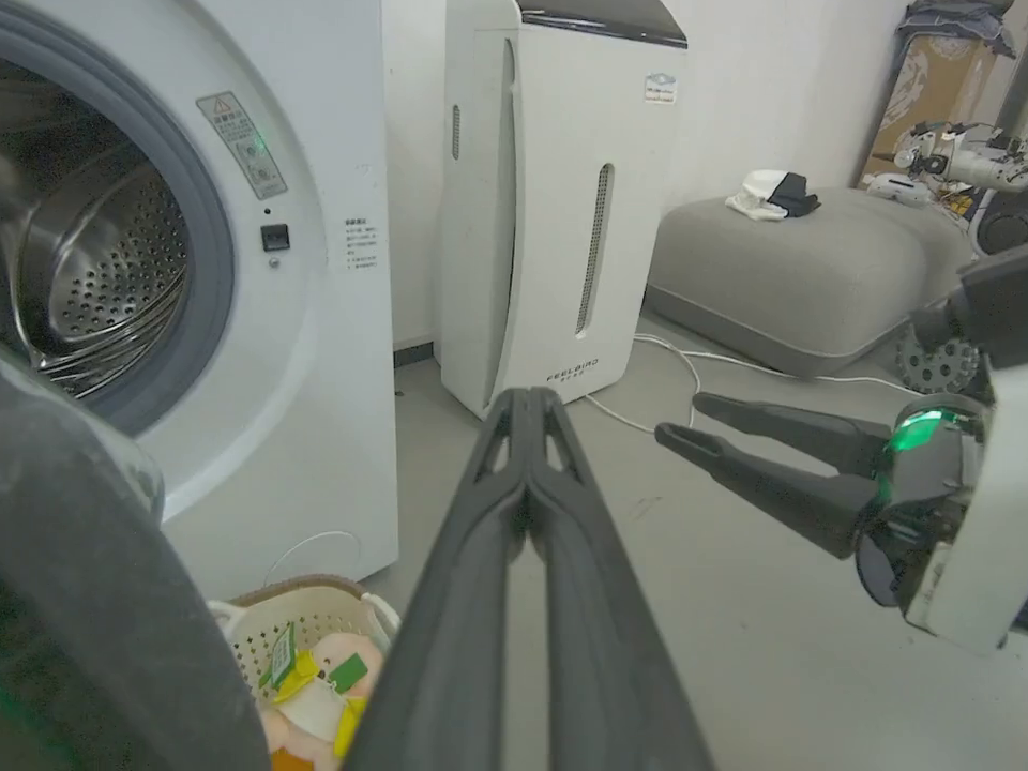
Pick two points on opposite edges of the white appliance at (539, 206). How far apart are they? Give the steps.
Actual span: about 40.6 cm
Opposite edges: (442, 203), (658, 211)
Span in pixels = sqrt((658 - 442)^2 + (211 - 203)^2) = 216 px
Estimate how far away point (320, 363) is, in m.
0.505
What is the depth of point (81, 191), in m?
0.604
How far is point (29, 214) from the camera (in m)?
0.596
